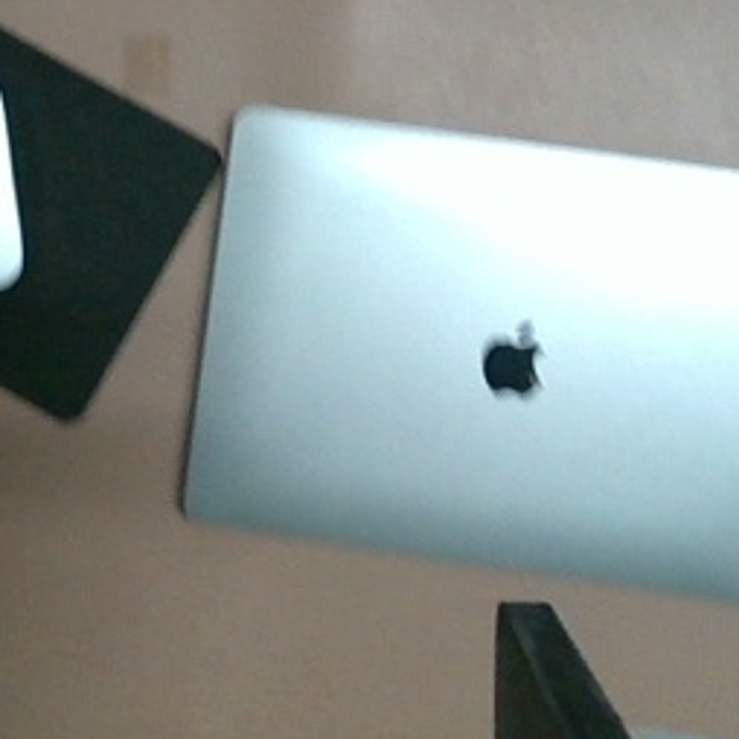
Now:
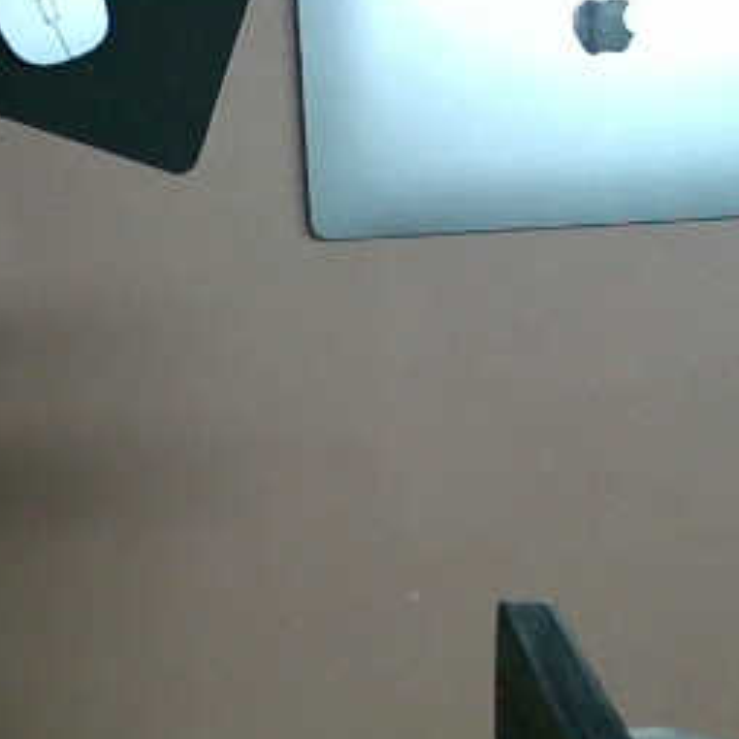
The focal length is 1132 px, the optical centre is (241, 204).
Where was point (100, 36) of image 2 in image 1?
[10, 276]
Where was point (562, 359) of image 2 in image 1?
[414, 691]
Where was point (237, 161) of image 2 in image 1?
[122, 424]
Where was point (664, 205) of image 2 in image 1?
[543, 557]
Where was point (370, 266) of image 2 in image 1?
[236, 556]
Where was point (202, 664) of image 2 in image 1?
out of view
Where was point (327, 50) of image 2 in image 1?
[232, 334]
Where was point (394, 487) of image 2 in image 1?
out of view
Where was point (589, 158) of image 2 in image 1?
[475, 495]
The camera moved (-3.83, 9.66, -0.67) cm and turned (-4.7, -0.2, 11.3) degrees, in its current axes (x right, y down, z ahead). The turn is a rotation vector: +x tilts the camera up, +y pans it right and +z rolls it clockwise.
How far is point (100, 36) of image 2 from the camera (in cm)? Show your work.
In image 1: (10, 276)
Lens distortion: small
With the camera's turn undone = (10, 276) rotated by (4.7, 0.2, -11.3) degrees = (24, 227)
Parallax in y = 227 − 36 = 191 px
Pixels from centre = 227 − 204 = 23 px
Depth = (focal length × move down − pixels from centre × move ahead) / parallax = (1132 × 9.66 − 23 × (-0.67)) / 191 = (10935.12 − (-15.41)) / 191 = 10950.53 / 191 = 57.3 cm
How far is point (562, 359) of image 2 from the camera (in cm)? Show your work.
In image 1: (414, 691)
Lens distortion: small
With the camera's turn undone = (414, 691) rotated by (4.7, 0.2, -11.3) degrees = (493, 543)
Parallax in y = 543 − 359 = 184 px
Pixels from centre = 543 − 204 = 339 px
Depth = (focal length × move down − pixels from centre × move ahead) / parallax = (1132 × 9.66 − 339 × (-0.67)) / 184 = (10935.12 − (-227.13)) / 184 = 11162.25 / 184 = 60.7 cm
